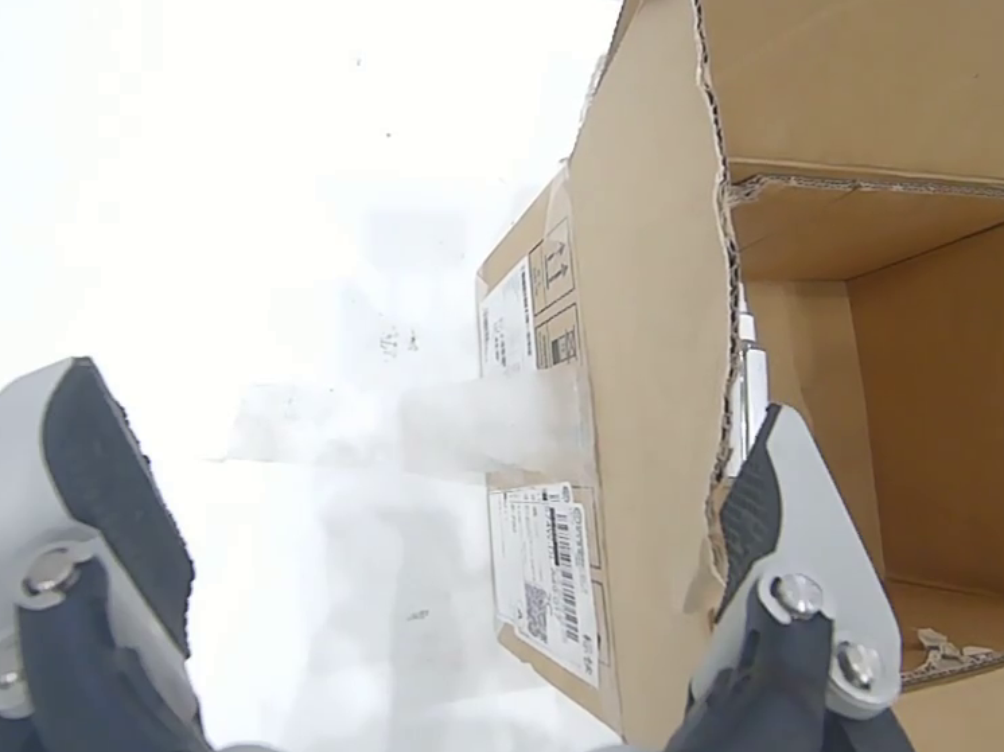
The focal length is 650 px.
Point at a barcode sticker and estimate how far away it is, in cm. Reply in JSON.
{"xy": [545, 593], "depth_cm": 30.6}
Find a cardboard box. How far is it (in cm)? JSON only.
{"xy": [868, 80], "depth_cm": 26.4}
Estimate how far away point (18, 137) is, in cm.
36.9
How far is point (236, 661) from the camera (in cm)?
35.8
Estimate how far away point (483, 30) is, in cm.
44.7
